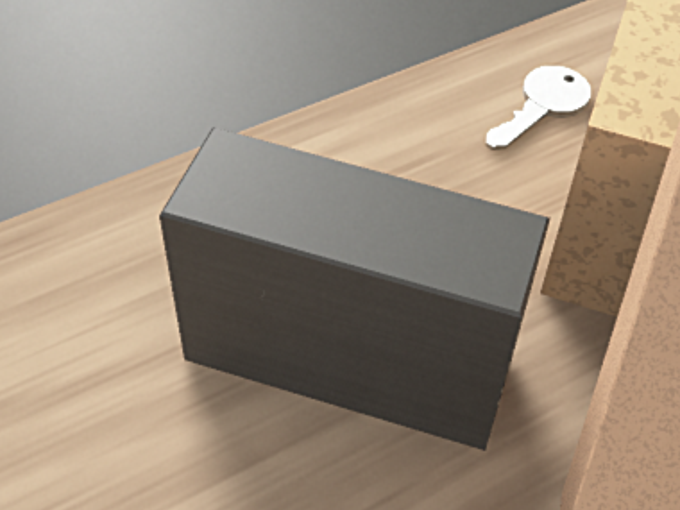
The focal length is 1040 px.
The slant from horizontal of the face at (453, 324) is 90 deg.
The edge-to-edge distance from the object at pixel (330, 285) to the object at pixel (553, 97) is 3 in.
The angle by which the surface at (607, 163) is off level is 90 deg.
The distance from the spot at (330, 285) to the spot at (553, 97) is 6 in.
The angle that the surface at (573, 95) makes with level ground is 1 deg.
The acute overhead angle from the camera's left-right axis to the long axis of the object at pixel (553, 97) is 55 deg.
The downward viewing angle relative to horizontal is 51 deg.
